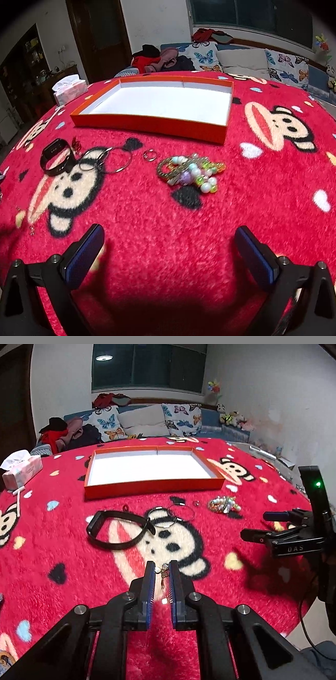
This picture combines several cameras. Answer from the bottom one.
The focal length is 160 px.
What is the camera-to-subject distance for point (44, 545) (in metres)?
0.196

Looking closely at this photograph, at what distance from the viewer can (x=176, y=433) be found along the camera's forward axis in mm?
1854

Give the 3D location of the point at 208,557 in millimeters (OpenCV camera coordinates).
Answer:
(58, 66, 217)

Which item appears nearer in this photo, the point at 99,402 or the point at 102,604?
the point at 102,604

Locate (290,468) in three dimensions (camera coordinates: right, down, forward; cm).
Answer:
(147.4, -56.1, 145.4)

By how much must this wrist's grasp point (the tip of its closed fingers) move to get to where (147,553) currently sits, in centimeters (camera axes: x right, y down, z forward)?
(-2.4, 1.2, 8.6)

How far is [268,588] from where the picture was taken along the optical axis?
18.2 cm

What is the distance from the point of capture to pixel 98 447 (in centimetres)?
50.4

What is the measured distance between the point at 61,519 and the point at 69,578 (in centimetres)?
12.3

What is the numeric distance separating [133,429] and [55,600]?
6.132ft

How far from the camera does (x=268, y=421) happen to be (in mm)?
1639

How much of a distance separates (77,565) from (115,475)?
0.228 metres

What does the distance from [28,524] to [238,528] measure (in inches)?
15.82

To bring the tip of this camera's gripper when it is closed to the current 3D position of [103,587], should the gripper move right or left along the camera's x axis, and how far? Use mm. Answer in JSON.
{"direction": "left", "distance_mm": 75}

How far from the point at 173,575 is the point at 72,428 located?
1711mm

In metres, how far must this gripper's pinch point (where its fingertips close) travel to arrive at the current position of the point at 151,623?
0.081

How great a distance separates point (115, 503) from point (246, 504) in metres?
0.276

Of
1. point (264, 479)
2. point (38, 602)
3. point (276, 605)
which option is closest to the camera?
point (38, 602)

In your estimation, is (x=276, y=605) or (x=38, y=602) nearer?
(x=38, y=602)

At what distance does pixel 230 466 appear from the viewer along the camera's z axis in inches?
18.52

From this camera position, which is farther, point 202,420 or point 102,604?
point 202,420

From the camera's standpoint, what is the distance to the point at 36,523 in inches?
8.94

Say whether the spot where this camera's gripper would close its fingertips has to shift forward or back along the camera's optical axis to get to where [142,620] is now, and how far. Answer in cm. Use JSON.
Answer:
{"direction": "back", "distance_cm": 6.9}

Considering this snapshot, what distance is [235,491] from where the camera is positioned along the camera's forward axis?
36.7cm

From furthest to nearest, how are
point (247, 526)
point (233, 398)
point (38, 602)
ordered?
point (233, 398) → point (247, 526) → point (38, 602)

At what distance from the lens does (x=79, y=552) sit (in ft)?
0.656

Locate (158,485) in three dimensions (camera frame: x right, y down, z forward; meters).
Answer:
(-0.017, -0.051, 0.311)
